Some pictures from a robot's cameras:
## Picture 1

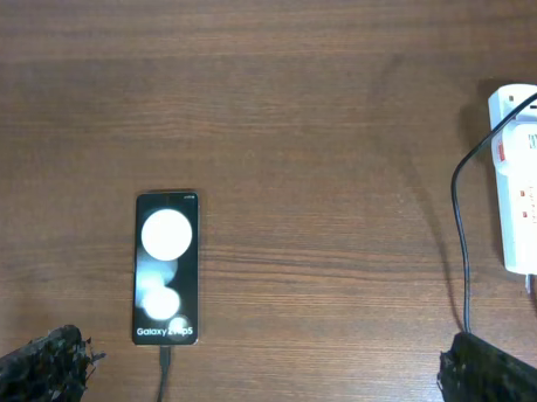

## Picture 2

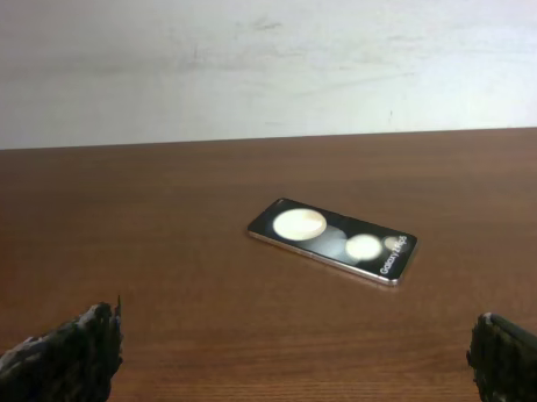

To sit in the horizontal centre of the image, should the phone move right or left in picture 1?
right
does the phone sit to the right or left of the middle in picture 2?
right
